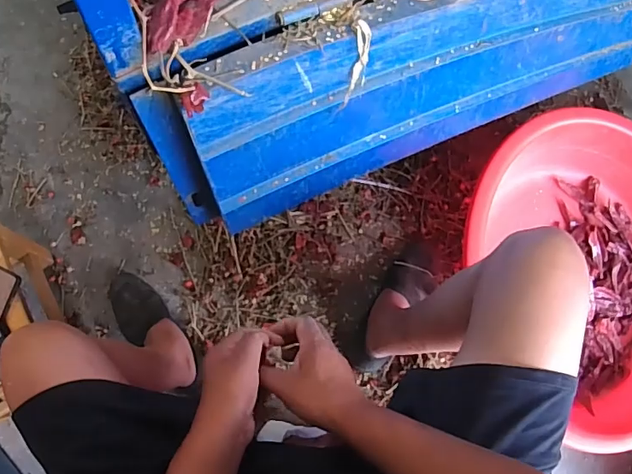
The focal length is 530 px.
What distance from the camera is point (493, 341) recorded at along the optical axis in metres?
0.528

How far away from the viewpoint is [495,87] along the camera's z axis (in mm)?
755

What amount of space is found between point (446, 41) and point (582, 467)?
0.975 meters

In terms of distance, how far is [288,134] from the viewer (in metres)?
0.601

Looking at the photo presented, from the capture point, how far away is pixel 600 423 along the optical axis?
0.902 meters

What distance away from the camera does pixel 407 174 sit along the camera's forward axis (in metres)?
1.043

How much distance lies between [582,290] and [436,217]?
21.42 inches

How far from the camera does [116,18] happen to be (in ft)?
1.270

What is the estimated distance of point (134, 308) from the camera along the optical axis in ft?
2.960

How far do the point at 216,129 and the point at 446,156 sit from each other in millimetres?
685

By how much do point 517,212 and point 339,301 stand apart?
0.429 m

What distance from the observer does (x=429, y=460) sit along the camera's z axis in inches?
16.53

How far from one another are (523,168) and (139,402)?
3.092 ft

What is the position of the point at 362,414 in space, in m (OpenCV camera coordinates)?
(0.046, 0.164, 0.470)

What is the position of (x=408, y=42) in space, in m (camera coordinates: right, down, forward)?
(0.106, -0.220, 0.558)

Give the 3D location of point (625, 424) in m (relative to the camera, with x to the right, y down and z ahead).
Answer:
(0.639, 0.350, 0.880)

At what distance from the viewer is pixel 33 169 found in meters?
1.033

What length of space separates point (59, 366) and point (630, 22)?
3.326ft
